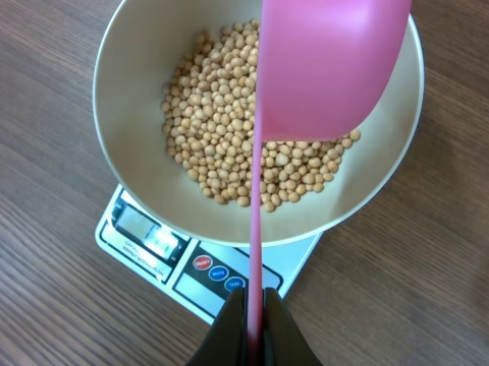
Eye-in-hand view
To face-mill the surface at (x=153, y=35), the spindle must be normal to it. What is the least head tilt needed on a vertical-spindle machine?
74°
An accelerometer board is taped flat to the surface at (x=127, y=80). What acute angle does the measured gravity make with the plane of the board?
13°
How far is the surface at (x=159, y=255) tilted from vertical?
83°
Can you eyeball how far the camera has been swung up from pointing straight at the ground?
11°
